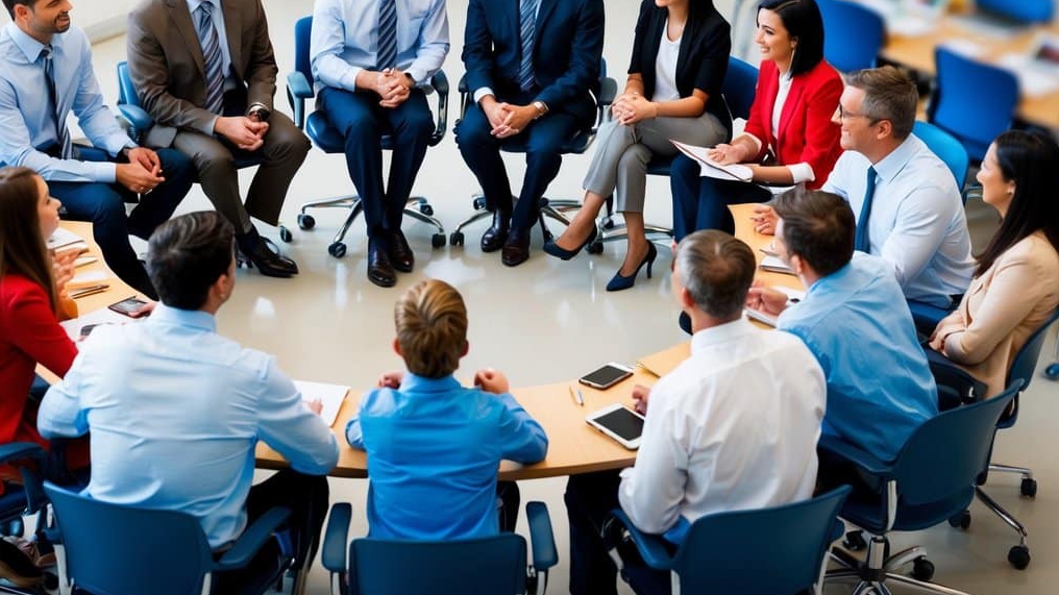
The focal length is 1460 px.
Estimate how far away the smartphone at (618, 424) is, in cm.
387.5
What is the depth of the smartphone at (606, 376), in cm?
407.4
